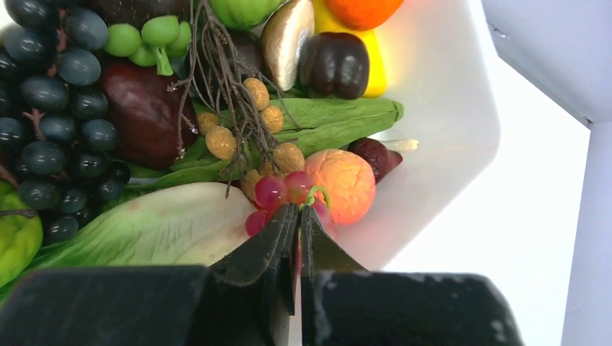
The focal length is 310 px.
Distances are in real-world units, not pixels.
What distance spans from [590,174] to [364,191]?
0.826 metres

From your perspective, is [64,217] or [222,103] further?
[222,103]

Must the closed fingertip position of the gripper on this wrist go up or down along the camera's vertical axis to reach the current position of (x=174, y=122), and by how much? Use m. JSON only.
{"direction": "up", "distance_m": 0.052}

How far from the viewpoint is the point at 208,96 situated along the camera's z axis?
231mm

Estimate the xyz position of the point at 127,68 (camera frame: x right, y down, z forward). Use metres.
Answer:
(-0.110, -0.065, 0.186)

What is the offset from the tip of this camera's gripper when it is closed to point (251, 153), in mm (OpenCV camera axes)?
(-41, -34, 93)

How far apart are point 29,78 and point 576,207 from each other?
0.961m

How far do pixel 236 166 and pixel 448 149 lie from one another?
20.4cm

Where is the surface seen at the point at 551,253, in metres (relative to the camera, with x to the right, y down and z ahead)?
(0.517, 0.165, 0.665)

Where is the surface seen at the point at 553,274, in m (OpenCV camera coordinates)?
(0.534, 0.214, 0.679)

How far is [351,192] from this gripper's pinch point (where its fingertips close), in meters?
0.093

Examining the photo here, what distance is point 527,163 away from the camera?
0.593m

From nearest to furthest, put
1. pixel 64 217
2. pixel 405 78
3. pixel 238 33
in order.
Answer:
1. pixel 64 217
2. pixel 238 33
3. pixel 405 78

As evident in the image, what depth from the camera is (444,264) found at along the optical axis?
0.472 metres

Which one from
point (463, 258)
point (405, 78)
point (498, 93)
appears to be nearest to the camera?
point (498, 93)

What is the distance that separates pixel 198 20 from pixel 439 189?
223mm

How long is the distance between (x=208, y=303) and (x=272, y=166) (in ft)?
0.604

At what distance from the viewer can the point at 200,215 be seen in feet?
0.682

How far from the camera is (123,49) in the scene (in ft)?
0.554

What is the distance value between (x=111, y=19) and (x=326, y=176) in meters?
0.160

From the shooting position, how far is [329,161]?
241 millimetres

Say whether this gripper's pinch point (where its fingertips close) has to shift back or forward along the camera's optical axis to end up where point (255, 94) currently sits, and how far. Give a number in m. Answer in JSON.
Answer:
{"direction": "forward", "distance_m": 0.073}

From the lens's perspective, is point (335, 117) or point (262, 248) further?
point (335, 117)

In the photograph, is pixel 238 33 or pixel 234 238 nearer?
pixel 234 238

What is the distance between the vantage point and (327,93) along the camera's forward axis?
26.8cm

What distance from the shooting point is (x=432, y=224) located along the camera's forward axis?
0.231 metres

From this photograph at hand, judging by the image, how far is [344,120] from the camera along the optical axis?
0.293 metres
